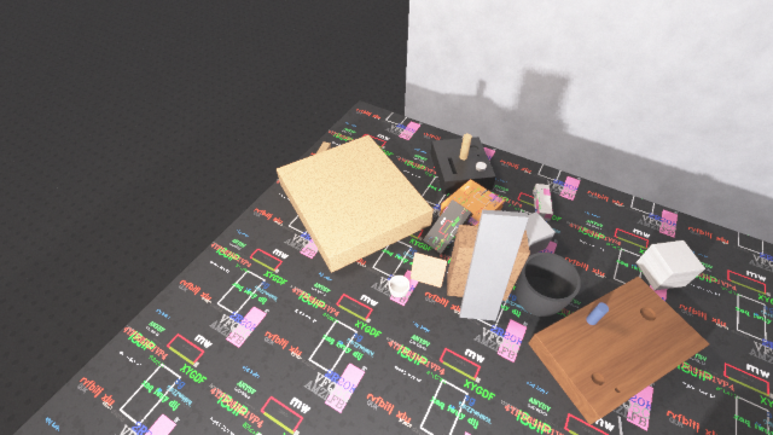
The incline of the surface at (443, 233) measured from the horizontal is 35°.
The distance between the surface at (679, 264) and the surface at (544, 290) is 20.3 centimetres.
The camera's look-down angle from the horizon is 51°.
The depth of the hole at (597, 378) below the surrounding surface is 0.5 centimetres.
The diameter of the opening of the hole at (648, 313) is 2.2 centimetres.
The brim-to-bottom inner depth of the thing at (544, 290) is 5.6 centimetres.
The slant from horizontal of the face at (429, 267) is 70°.
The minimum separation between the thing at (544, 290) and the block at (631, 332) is 1.2 centimetres.
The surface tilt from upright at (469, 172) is 89°.
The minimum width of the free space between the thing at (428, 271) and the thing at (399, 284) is 1.2 centimetres.
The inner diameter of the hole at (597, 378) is 1.7 centimetres.
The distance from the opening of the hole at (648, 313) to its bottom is 0.6 centimetres.
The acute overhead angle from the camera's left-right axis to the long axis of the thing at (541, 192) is 81°.
